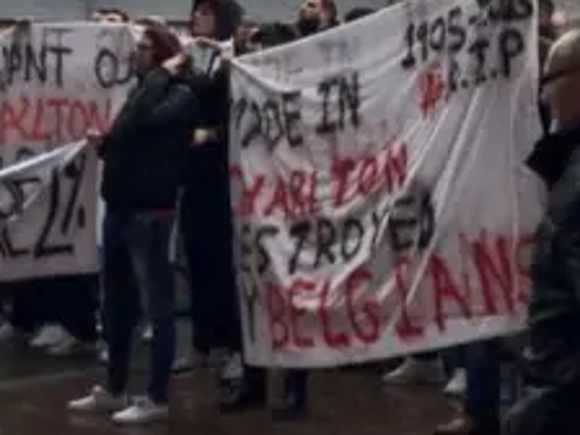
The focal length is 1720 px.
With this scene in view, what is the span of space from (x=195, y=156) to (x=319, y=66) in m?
1.08

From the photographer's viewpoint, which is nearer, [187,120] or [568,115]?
[568,115]

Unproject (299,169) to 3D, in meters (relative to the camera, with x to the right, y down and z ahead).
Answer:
(0.05, -0.25, 9.02)

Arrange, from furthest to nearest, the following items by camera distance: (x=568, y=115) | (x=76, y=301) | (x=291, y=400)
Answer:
(x=76, y=301)
(x=291, y=400)
(x=568, y=115)

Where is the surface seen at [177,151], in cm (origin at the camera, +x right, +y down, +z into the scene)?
(-60, -36, 928)

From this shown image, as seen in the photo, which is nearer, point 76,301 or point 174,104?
point 174,104

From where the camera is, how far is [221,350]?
11.3 m

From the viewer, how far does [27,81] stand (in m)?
12.0

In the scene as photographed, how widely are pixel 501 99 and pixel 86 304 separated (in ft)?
15.4

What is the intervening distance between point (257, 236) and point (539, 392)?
5.14 m

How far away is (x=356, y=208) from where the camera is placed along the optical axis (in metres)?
8.65

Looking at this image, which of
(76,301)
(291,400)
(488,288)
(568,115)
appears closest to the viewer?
(568,115)

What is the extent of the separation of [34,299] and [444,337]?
16.1ft

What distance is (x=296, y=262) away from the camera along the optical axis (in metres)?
8.83

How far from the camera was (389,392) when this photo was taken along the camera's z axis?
10.6 meters

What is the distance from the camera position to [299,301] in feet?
28.6

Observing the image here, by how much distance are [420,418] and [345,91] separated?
6.57 ft

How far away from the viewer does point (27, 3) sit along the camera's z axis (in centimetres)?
6888

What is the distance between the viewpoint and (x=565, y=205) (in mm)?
3933

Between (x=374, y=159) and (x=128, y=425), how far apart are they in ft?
6.68

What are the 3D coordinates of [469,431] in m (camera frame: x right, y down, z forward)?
(0.92, 1.10, 9.14)

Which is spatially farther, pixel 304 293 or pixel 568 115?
pixel 304 293

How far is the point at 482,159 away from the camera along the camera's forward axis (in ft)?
26.4
